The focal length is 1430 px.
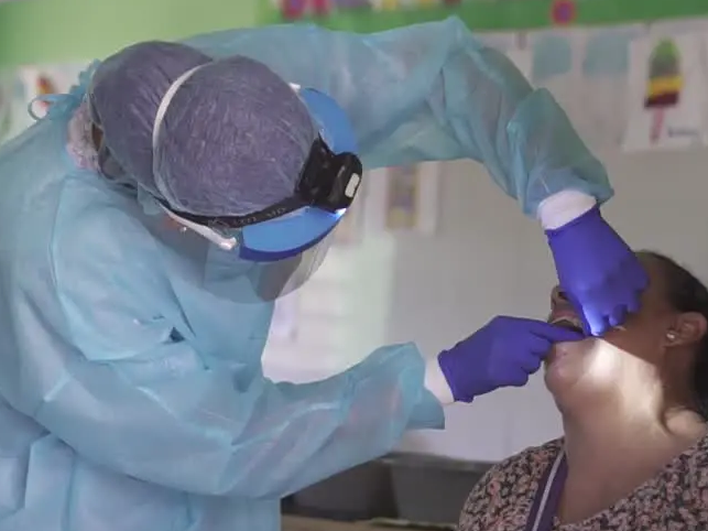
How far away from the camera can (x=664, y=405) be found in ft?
5.84

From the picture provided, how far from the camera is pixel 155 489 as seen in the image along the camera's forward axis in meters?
1.73

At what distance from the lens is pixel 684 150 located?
10.1 feet

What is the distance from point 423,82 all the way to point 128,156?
43 centimetres

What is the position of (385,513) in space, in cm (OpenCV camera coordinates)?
(7, 57, 328)

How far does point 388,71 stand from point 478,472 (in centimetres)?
155

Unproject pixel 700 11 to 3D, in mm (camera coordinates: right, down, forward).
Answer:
(756, -555, 3065)

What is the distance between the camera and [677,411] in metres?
1.78

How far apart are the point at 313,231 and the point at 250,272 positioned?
146 mm

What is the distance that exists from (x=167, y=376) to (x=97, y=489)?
17 cm

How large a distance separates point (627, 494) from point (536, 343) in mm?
213

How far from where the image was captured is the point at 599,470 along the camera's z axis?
1.73 m

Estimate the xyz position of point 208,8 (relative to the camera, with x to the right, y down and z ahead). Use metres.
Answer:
(-0.40, -0.71, 3.99)

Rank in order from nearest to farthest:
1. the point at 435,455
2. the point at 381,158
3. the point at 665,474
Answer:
the point at 665,474, the point at 381,158, the point at 435,455

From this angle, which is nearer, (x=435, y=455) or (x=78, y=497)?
(x=78, y=497)

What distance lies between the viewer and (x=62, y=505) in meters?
1.71

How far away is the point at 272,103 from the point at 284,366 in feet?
7.16

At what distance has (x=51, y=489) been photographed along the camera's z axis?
67.0 inches

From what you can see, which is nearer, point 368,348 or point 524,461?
point 524,461

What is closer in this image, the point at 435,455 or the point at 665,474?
the point at 665,474

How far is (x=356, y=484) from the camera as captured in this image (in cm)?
326

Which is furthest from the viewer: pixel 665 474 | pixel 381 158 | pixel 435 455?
pixel 435 455

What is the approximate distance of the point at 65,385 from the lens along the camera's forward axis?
1.62 metres
